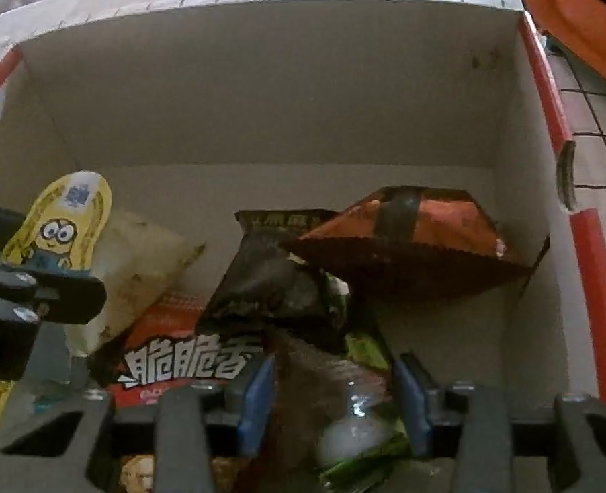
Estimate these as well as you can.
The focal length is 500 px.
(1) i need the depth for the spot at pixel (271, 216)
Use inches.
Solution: 8.7 inches
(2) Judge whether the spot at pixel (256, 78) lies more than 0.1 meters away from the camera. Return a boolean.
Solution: true
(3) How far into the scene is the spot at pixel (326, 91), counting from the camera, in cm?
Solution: 25.8 centimeters
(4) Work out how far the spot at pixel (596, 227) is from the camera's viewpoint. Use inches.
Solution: 5.2 inches
